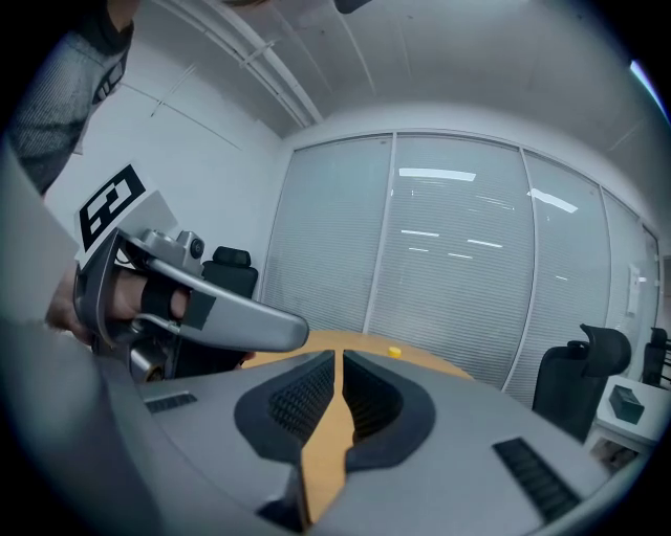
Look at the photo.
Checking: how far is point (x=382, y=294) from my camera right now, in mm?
1077 millimetres
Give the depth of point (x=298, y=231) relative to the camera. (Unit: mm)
1391 millimetres
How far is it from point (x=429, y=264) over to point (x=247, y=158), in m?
1.92 metres
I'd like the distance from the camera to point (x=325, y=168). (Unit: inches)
52 inches
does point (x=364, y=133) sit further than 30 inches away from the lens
yes
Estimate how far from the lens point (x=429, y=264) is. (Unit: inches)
38 inches
